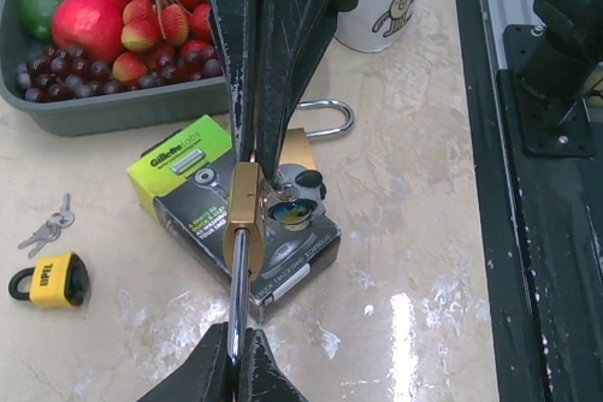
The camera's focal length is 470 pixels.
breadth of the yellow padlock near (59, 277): 46 mm
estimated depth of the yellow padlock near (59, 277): 405 mm
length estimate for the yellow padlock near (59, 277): 72 mm
